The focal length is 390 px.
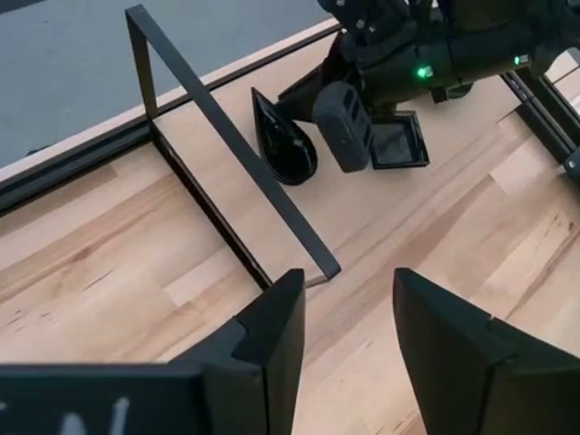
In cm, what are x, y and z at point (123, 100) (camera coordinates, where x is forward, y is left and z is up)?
(129.2, 53.1, 37.4)

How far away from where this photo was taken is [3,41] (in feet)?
4.140

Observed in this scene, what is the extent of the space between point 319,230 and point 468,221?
21.3cm

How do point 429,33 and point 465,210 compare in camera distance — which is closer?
point 429,33

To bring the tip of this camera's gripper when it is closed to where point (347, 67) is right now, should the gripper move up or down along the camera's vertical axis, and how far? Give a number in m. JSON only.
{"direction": "up", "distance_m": 0.133}

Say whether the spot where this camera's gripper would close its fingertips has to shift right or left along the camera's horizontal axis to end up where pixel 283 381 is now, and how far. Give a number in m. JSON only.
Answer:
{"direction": "left", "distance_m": 0.019}

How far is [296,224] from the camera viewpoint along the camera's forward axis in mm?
222

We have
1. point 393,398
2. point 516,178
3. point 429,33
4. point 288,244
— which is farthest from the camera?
point 516,178

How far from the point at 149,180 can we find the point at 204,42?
120.6cm

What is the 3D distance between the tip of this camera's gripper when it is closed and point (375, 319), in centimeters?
31.5

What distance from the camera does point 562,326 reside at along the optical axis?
452 millimetres

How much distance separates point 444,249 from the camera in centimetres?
44.7

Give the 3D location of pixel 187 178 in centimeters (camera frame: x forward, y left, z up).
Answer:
(40.4, 10.2, 4.0)

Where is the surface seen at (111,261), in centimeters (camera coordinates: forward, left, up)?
(36.5, 16.1, -4.0)

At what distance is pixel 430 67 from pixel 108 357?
345 mm

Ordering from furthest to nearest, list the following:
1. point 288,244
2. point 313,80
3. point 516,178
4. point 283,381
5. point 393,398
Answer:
1. point 516,178
2. point 393,398
3. point 288,244
4. point 313,80
5. point 283,381

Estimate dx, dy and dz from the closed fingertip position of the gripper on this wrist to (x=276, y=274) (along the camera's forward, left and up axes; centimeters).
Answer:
(24.1, 2.9, -3.1)

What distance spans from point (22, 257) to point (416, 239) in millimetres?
387

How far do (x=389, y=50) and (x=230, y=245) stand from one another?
230mm

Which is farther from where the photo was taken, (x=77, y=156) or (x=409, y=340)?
(x=77, y=156)

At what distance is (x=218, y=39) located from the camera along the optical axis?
1.448 metres

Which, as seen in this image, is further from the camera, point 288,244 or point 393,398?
point 393,398

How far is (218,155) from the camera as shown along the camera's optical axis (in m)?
0.369

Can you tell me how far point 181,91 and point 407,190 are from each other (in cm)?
26.0

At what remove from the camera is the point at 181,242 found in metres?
0.384

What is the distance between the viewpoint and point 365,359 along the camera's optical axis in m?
0.388

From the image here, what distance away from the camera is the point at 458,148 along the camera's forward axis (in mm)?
439
